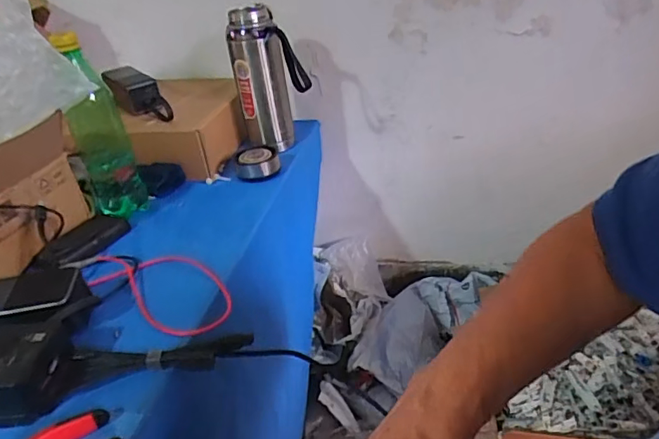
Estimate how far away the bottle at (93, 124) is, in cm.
66.8
